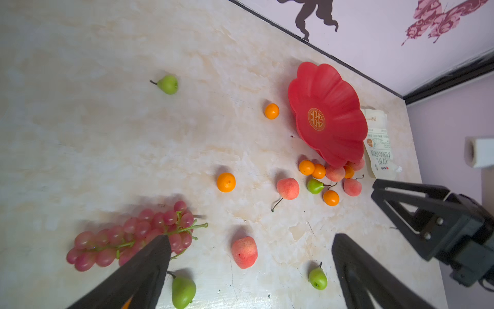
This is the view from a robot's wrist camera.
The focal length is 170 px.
Operator: If the orange ball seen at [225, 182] were pushed straight away from the green fruit seen at [318, 279], which way would it move from the camera's view, right or left?
Robot: left
Operator: If a robot misplaced the orange ball onto the green fruit seen at [318, 279]'s location, which direction in the image fixes it, left or right?
Robot: left
Operator: Taking the top-left corner as the origin, which would have the minimum y pixel coordinate, the orange ball or the green fruit seen at [318, 279]?
Robot: the orange ball
Operator: Which of the peach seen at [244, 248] or the orange ball sits with a smaller gap to the image's upper border?
Robot: the orange ball
